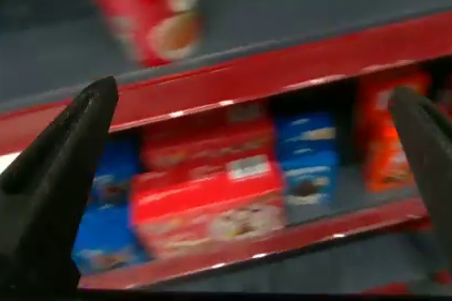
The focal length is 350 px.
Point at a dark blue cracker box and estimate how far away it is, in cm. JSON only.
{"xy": [107, 247], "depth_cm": 58.4}
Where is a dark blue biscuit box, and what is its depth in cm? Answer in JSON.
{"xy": [306, 134], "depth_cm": 60.1}
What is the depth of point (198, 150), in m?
0.60
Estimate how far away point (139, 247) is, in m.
0.61
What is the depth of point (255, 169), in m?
0.56
